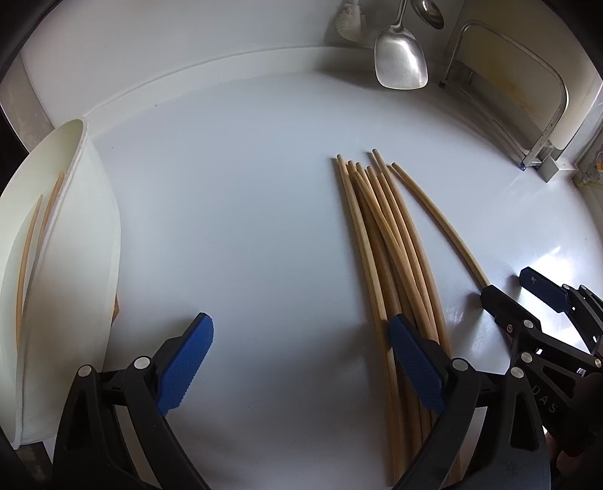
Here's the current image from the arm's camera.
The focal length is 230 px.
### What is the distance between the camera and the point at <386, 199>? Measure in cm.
The depth is 15.0 centimetres.

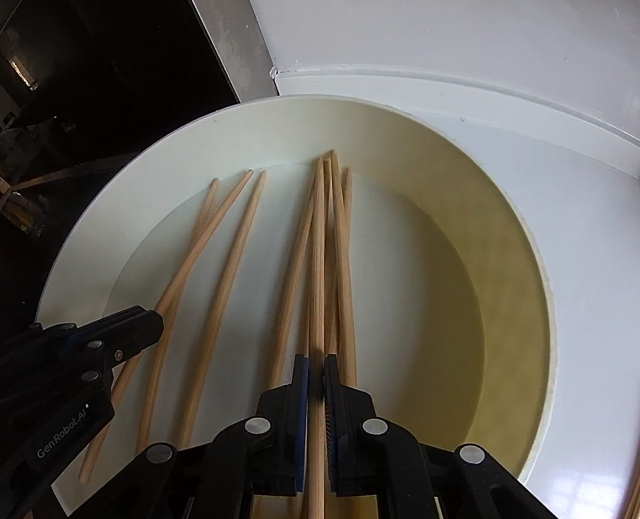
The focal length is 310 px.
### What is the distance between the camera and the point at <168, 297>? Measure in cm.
The depth is 18.4 centimetres.

